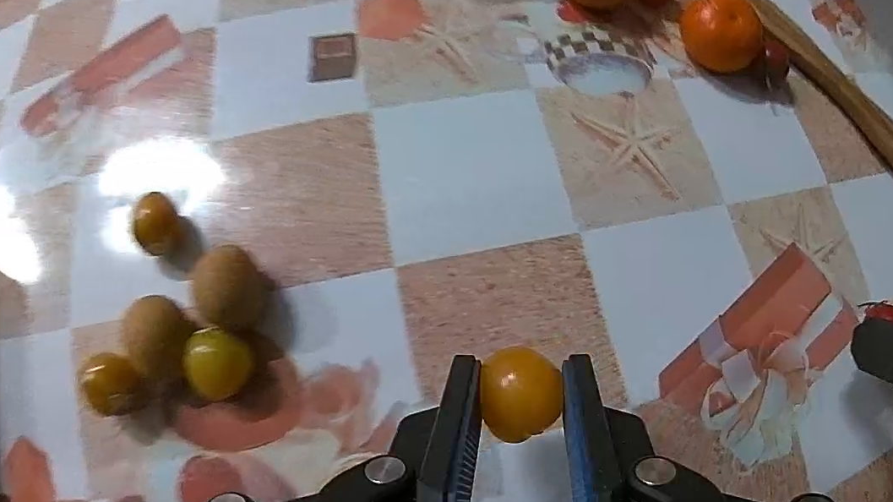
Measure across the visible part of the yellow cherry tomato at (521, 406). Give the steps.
Actual size ≈ 2.1 cm
Edges: (521, 346), (521, 440)
Size in the image = 440 - 346 = 94 px
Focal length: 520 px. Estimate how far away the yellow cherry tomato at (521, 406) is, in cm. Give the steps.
Depth = focal length · actual size / size in the image = 520 · 2.1 / 94 = 11.6 cm
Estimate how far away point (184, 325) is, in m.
0.137
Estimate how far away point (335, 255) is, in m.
0.168
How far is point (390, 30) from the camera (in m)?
0.205
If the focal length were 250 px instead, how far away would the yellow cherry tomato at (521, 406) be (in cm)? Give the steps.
Depth = focal length · actual size / size in the image = 250 · 2.1 / 94 = 5.6 cm
